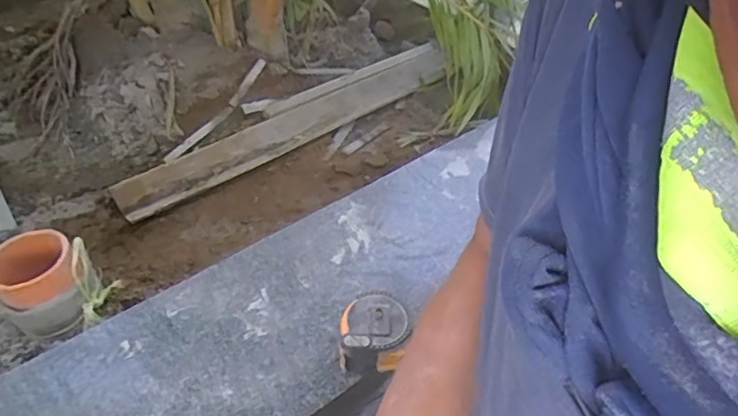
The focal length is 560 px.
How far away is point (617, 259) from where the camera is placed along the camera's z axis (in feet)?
0.483

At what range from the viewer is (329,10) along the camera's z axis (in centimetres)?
110.2

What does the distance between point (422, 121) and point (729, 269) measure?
36.97 inches

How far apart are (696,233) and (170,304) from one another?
0.550m

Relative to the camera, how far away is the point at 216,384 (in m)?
0.521

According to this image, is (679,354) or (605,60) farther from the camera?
(605,60)

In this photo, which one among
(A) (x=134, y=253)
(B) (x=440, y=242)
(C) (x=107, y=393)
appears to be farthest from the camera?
(A) (x=134, y=253)

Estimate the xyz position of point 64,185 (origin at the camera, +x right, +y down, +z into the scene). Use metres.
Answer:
(-0.494, -0.036, 0.916)

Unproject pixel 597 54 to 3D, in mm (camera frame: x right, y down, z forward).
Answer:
(67, -45, 165)

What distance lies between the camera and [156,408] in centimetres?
50.4

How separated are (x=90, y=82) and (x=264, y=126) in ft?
1.186

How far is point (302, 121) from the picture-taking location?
969mm

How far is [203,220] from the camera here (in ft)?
2.699

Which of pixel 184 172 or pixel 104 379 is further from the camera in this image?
pixel 184 172

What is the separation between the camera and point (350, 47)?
43.15 inches

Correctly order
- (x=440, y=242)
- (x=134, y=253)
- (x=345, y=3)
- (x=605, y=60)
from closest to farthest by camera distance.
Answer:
(x=605, y=60)
(x=440, y=242)
(x=134, y=253)
(x=345, y=3)

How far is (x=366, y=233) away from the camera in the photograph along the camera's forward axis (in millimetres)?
665

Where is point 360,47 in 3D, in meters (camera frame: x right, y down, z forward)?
(-0.017, -0.316, 1.111)

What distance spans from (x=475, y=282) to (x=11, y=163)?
89.0cm

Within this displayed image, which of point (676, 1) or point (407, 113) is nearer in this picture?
point (676, 1)

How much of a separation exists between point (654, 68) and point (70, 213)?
88.3 cm

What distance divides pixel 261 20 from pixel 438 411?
85.0cm

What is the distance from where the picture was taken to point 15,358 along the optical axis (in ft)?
1.996
